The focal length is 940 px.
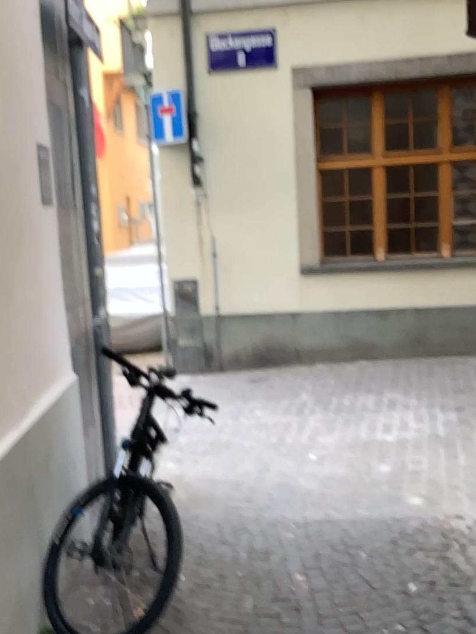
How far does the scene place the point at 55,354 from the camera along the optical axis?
4.49 meters

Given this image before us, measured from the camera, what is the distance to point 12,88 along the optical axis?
3790mm

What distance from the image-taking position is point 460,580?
3976 mm

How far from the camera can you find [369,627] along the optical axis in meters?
3.58

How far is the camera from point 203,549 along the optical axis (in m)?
4.53

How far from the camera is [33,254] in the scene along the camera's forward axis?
13.5ft

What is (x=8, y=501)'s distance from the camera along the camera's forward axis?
10.4ft

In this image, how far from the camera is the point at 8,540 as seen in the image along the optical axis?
10.3 feet
